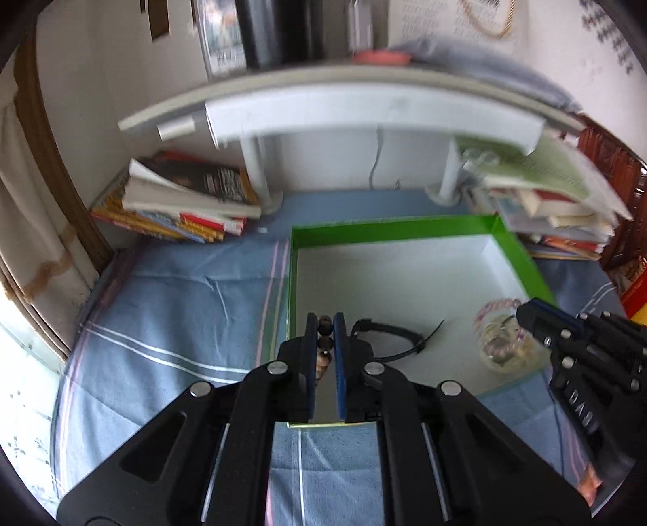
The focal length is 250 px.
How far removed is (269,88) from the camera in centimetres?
12.1

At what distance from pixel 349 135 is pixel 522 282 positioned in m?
0.37

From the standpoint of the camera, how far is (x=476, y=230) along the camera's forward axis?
28.8 cm

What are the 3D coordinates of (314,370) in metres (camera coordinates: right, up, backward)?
(-0.003, -0.040, -0.081)

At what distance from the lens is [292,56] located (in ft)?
0.46

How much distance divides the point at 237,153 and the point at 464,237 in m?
0.41

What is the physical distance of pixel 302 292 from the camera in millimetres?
268

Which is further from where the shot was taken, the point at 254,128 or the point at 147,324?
the point at 147,324

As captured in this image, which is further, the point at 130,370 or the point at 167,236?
the point at 167,236

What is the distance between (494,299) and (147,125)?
16.32 inches

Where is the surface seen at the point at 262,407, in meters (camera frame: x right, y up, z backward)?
(-0.017, -0.042, -0.059)

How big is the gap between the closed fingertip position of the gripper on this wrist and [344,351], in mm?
42

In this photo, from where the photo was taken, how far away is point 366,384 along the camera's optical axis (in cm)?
7.6

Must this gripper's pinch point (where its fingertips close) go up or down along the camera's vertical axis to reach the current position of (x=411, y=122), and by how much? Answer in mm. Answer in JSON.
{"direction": "up", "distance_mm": 119}

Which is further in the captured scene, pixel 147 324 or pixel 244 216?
pixel 244 216

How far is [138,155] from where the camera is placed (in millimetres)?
393

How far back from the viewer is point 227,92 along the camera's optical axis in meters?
0.12

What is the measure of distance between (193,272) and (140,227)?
0.478 feet

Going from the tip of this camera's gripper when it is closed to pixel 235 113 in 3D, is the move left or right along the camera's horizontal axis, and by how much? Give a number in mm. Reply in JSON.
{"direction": "left", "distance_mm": 54}

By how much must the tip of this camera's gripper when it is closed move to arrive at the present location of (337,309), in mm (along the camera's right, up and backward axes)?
(17, -24, -148)

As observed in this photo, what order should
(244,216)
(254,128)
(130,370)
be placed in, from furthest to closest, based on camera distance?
(244,216)
(130,370)
(254,128)

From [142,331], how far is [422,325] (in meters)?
0.36

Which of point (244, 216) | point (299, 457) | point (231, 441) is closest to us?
point (231, 441)

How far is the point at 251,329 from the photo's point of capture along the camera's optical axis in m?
0.27

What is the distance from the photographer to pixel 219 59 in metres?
0.19

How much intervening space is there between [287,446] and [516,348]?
0.765 ft

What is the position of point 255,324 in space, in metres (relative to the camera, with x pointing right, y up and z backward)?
(-0.079, -0.078, -0.274)
